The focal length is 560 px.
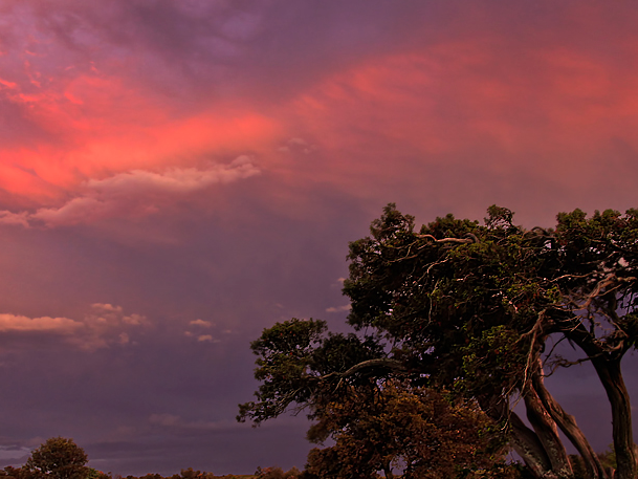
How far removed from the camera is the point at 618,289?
18.8m

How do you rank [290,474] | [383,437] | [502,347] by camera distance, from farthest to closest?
1. [290,474]
2. [383,437]
3. [502,347]

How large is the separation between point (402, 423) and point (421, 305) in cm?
991

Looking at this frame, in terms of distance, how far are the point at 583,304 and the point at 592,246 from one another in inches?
85.7

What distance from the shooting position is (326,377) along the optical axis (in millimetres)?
20291

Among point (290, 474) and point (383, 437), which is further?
point (290, 474)

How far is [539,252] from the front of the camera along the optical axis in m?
19.1

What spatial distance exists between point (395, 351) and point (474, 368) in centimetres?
522

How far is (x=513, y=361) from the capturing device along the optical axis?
15.6m

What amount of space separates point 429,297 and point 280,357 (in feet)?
19.0

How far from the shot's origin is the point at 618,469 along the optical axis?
17771 millimetres

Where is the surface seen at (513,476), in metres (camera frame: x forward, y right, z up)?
(20.07, 6.66, -8.27)

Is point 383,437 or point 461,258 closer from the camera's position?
point 461,258

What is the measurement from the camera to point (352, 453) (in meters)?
26.1

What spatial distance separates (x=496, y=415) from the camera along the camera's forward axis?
18.8 metres

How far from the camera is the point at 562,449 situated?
19697 mm

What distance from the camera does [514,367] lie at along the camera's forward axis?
16.1 meters

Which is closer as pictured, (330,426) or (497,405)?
(497,405)

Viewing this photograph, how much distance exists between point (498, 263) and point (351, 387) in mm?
8028

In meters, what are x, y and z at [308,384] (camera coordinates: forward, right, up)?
(20.16, -0.41, -5.28)

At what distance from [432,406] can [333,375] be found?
8841mm

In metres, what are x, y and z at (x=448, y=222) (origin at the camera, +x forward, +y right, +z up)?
(20.24, 4.36, 0.50)

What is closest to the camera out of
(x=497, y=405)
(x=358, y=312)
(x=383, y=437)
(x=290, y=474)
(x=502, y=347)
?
(x=502, y=347)
